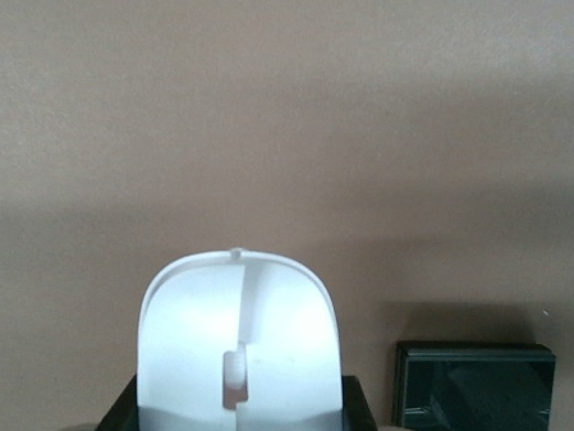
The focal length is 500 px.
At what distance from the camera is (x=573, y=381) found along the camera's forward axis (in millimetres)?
247

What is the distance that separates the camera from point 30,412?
0.23 meters

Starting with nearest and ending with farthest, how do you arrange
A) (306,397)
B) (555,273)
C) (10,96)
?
(306,397) → (10,96) → (555,273)

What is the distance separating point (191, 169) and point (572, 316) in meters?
0.20

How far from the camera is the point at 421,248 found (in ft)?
0.77

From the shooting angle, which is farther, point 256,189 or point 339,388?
point 256,189

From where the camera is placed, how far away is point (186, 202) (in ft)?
0.75

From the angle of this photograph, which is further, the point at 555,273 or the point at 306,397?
the point at 555,273

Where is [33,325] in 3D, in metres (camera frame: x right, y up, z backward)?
(-0.120, -0.052, -0.230)

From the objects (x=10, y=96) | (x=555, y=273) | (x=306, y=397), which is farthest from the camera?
(x=555, y=273)

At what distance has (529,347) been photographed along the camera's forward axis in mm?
237

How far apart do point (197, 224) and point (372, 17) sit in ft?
0.40

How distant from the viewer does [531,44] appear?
22.8cm

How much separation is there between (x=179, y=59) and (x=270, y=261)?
0.13 metres

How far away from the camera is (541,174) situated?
23.5 cm

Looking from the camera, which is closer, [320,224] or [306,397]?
[306,397]

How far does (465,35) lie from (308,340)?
16.7 cm

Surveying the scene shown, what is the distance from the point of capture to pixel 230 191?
0.750 ft

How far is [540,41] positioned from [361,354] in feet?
0.55

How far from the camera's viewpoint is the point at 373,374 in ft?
0.79

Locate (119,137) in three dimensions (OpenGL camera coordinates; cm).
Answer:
(-7.6, 3.5, -22.3)

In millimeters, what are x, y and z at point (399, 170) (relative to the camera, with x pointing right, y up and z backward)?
(52, 21, -231)

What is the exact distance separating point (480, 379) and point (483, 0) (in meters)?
0.17
